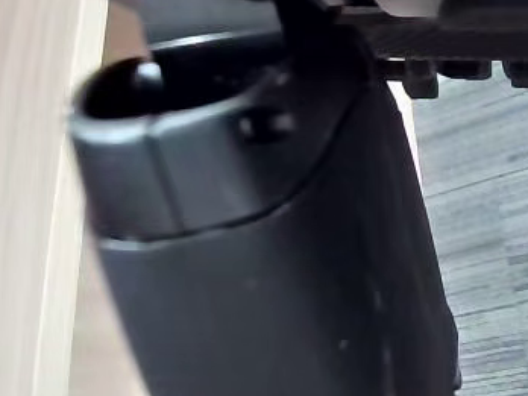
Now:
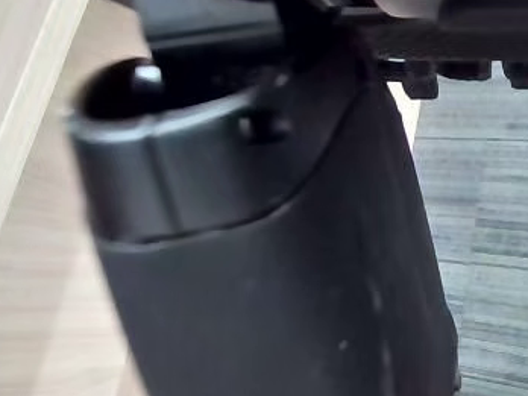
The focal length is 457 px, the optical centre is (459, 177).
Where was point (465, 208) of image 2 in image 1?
[493, 251]
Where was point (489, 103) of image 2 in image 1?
[484, 143]
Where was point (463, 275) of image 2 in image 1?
[514, 318]
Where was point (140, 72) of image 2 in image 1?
on the gripper
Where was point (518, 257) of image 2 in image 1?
out of view
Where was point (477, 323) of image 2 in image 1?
out of view
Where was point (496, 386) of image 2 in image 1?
out of view
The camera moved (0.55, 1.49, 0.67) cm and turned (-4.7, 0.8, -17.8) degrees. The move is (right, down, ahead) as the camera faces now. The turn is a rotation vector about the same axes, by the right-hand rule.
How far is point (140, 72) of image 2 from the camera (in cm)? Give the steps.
In image 1: it moves with the camera, so can't triangulate
Depth ≈ 5.6 cm
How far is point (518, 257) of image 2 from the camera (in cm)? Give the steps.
In image 1: out of view, so can't triangulate
Depth ≈ 61.7 cm
